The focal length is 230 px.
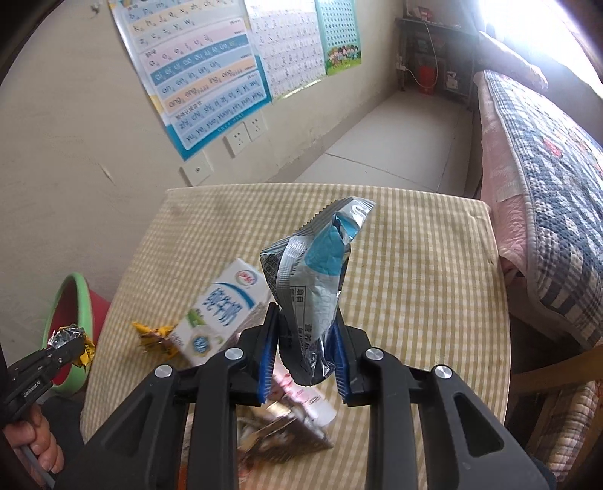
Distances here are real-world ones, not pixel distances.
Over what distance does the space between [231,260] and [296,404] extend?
0.18 meters

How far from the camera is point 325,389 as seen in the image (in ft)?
0.60

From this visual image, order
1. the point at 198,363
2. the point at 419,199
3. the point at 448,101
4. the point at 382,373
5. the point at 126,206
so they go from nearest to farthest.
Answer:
the point at 382,373, the point at 198,363, the point at 419,199, the point at 126,206, the point at 448,101

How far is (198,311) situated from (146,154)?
1.670 ft

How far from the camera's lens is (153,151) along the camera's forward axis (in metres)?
0.47

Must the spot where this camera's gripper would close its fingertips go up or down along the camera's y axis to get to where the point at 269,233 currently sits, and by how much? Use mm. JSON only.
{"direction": "up", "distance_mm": 63}

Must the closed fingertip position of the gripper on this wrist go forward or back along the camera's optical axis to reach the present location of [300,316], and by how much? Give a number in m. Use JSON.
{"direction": "back", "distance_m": 0.043}

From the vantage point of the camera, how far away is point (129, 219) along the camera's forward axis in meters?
0.50

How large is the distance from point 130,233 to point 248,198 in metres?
0.45

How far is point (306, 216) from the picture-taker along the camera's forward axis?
291 millimetres

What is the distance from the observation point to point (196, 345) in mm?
184

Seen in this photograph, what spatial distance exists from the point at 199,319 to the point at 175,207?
0.25 meters

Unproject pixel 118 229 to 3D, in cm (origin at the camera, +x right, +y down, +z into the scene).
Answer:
(-49.9, -6.6, 47.9)

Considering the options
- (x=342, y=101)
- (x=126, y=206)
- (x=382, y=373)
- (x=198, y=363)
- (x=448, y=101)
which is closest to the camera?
(x=382, y=373)

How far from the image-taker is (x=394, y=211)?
273 millimetres

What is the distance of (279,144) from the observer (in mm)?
857

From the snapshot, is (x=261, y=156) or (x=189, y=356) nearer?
(x=189, y=356)

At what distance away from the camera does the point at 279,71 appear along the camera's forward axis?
652 mm

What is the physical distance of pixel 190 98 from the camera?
1.568 ft

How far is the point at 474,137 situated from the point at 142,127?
1.61 meters

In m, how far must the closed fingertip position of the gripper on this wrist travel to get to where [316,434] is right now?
0.10

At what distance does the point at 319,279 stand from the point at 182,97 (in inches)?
25.86

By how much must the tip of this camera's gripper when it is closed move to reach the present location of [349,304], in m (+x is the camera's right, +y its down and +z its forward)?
(0.046, 0.014, 0.093)

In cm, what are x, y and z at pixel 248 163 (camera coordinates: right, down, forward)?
(-19.5, -32.9, 77.7)

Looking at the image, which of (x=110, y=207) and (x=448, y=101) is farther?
(x=448, y=101)

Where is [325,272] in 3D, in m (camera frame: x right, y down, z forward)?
(0.009, 0.007, 0.085)
